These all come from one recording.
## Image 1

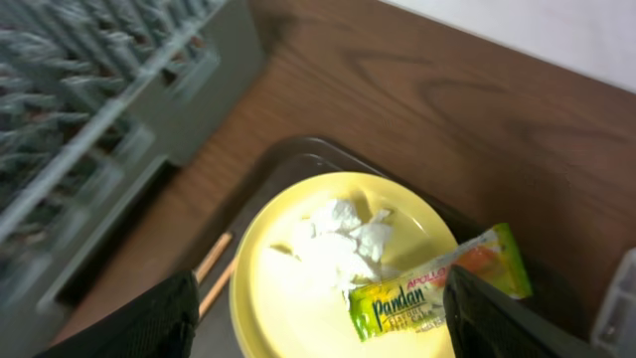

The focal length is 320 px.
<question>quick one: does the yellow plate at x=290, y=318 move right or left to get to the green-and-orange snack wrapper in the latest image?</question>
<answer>Right</answer>
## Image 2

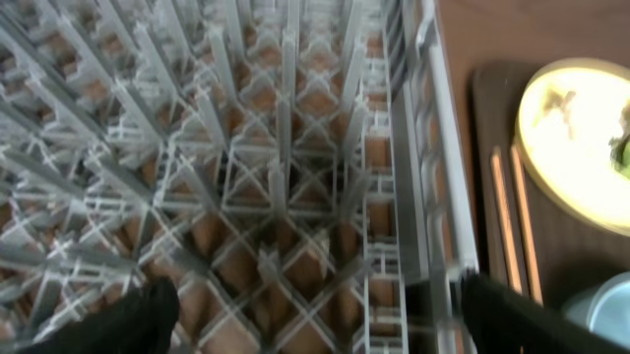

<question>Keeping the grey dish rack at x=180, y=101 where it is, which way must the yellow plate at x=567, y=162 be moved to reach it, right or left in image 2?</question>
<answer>Left</answer>
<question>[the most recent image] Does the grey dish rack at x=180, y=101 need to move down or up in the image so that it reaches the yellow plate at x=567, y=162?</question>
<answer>Down</answer>
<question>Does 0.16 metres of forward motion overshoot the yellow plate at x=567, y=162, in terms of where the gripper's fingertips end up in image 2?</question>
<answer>No</answer>
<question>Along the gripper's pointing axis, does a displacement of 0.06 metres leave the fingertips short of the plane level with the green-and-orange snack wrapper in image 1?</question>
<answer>Yes</answer>
